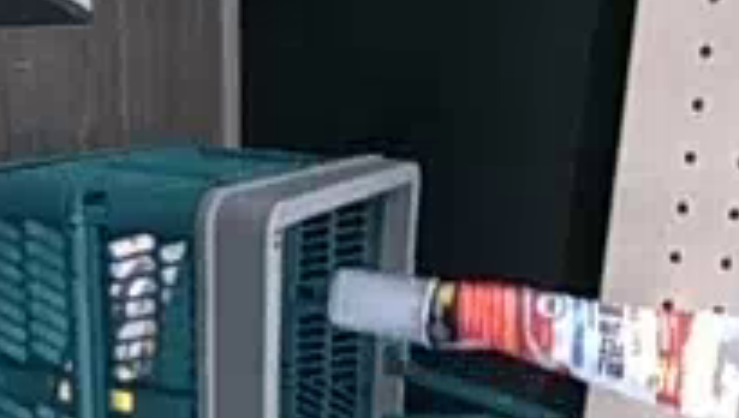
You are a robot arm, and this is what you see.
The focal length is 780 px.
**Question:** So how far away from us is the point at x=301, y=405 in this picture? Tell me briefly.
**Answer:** Seen from the camera, the point at x=301, y=405 lies at a depth of 20.3 in.

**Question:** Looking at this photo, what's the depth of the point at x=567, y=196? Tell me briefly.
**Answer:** Seen from the camera, the point at x=567, y=196 lies at a depth of 19.4 in.

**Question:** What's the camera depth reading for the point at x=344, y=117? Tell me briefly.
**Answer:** The distance between the lens and the point at x=344, y=117 is 21.4 in.

